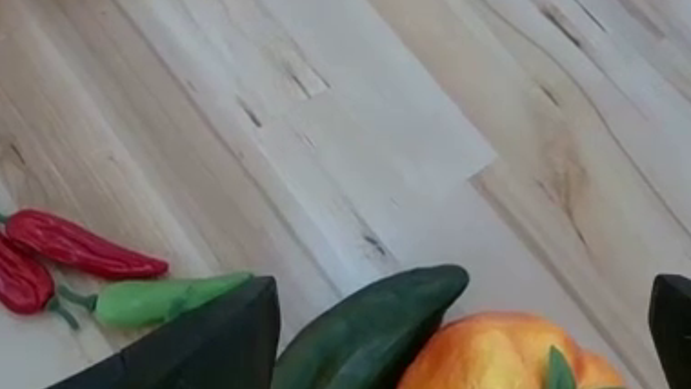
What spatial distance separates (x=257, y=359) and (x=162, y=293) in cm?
13.2

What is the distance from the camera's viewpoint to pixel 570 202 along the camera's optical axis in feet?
0.859

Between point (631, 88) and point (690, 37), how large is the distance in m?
0.057

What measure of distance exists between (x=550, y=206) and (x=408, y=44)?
103mm

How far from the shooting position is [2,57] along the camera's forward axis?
0.261 meters

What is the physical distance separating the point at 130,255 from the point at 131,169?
39mm

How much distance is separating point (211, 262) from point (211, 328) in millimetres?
155

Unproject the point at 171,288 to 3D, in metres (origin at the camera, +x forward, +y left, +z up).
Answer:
(0.220, 0.062, -0.034)

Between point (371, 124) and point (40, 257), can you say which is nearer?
point (40, 257)

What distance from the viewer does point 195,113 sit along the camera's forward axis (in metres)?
0.260

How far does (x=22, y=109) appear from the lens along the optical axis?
0.253 meters

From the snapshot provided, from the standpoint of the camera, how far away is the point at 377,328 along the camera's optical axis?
20.7 centimetres

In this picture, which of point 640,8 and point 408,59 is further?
point 640,8

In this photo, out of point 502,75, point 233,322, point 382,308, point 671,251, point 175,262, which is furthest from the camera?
point 502,75

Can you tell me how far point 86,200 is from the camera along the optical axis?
0.790 feet

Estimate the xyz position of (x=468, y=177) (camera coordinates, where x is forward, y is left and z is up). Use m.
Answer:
(0.262, -0.056, 0.008)

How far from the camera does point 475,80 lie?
282 mm

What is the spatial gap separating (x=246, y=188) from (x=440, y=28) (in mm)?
126

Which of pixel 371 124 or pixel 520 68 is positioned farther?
pixel 520 68

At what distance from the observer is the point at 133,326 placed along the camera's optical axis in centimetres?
21.6

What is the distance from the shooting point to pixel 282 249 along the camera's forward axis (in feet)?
0.789

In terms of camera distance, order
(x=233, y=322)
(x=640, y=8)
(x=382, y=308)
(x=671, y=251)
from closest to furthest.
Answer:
(x=233, y=322) → (x=382, y=308) → (x=671, y=251) → (x=640, y=8)

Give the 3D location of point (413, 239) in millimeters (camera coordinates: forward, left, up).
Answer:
(248, -29, -19)
